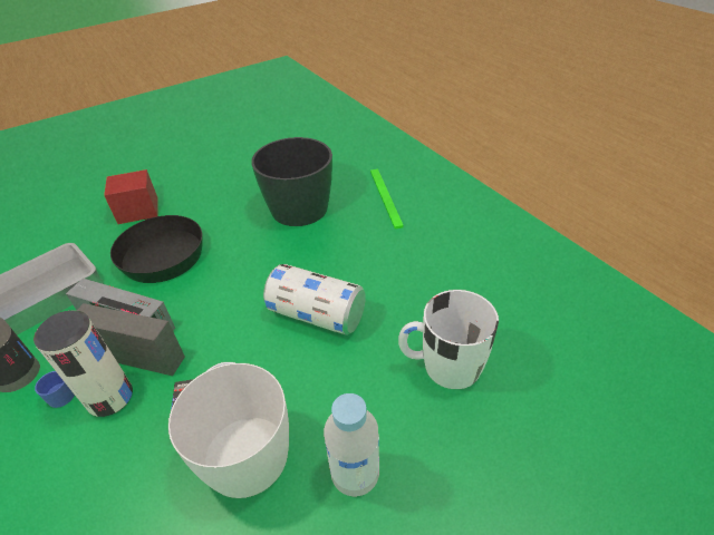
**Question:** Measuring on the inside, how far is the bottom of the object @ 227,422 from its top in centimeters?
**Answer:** 9 centimetres

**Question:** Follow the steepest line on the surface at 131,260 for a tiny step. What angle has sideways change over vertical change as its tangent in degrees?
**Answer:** 90 deg

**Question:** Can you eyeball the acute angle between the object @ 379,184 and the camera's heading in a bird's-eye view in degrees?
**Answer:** 10 deg

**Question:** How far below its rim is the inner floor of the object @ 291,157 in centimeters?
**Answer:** 10 centimetres

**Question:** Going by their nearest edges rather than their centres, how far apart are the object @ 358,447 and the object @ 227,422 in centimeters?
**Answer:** 4 centimetres

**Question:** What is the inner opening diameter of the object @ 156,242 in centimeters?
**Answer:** 14 centimetres

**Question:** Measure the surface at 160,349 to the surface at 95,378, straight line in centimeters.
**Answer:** 7 centimetres

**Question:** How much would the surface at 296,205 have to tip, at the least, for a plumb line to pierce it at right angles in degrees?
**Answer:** 80 deg

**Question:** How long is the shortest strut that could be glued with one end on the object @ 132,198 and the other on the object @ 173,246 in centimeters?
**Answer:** 4 centimetres

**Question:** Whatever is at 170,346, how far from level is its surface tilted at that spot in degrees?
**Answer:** 90 deg

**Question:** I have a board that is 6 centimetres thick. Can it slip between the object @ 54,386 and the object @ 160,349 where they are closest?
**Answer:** no

